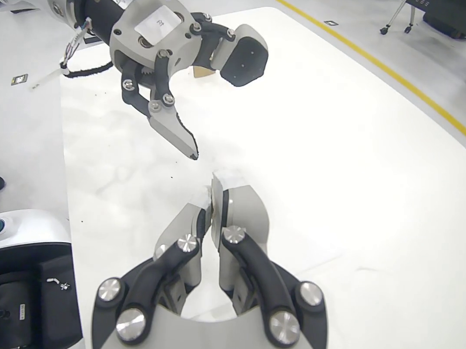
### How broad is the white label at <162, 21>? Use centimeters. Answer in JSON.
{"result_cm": 2.1}

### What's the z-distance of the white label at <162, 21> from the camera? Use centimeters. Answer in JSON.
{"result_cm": 16.5}

